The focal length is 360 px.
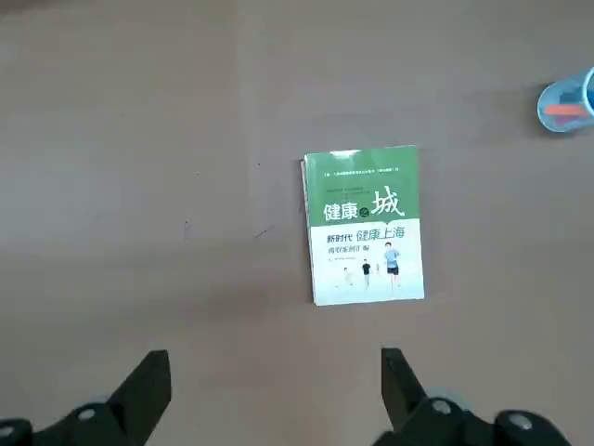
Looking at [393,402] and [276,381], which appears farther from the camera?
[276,381]

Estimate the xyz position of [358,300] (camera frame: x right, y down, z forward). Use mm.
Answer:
(96, 121, 573)

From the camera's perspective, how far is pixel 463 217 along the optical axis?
0.604m

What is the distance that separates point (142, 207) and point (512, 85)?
0.647 metres

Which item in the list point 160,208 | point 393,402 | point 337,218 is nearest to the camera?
point 393,402

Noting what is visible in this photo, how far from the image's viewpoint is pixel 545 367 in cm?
62.6

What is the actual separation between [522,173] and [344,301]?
36.8 cm

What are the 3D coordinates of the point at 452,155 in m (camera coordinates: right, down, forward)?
(0.257, -0.115, 0.596)

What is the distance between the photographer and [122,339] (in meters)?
0.620

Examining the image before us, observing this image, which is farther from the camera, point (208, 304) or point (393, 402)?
point (208, 304)

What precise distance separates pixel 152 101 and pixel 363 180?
366mm

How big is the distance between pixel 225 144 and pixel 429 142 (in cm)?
33.8

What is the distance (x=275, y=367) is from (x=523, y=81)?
63.7 centimetres

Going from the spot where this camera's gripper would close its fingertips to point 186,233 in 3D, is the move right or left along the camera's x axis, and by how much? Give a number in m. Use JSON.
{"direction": "left", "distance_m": 0.180}

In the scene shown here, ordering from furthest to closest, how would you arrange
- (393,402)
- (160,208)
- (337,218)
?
(160,208) > (337,218) > (393,402)

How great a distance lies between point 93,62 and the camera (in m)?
0.581

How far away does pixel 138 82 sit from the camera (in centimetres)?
58.4

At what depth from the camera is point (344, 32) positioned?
22.80 inches

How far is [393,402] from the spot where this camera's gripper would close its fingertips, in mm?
53

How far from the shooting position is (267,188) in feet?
1.965

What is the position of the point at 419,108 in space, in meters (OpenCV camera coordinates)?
(0.200, -0.191, 0.589)

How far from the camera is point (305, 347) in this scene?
62.2 cm

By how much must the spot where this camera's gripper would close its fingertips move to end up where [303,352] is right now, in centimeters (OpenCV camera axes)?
(1.8, 16.7, 46.7)

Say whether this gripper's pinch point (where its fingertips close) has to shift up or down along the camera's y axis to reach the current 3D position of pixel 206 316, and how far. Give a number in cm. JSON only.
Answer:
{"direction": "down", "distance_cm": 10.3}

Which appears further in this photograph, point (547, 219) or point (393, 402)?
point (547, 219)

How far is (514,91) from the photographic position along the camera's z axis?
0.588 m

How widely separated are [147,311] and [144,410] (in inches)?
21.62
